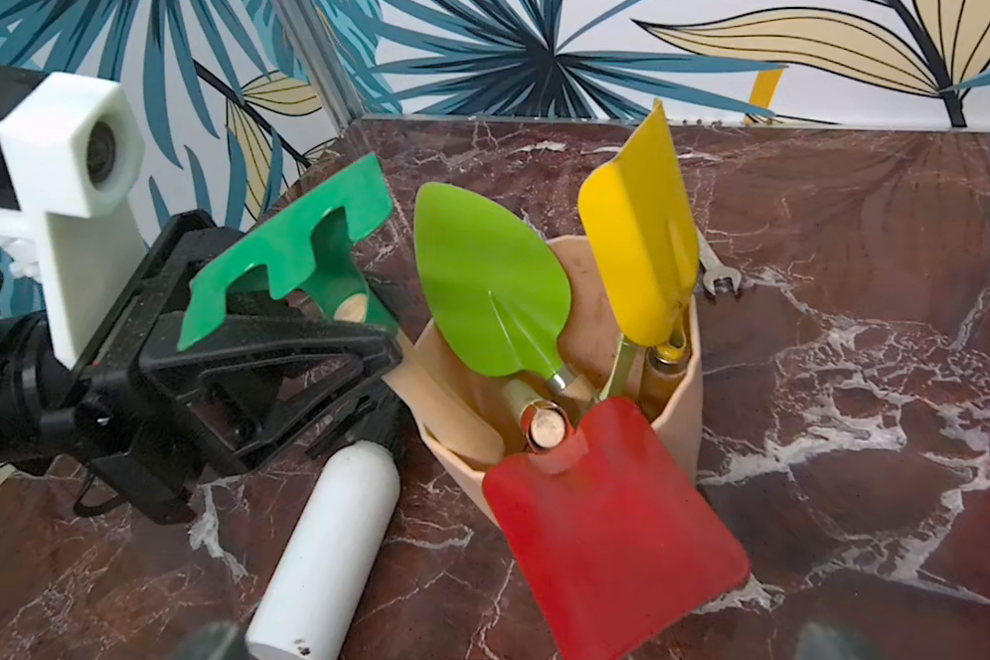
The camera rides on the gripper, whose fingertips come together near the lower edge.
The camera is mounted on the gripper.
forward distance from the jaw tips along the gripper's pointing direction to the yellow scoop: 168 millimetres
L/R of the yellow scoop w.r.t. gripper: right
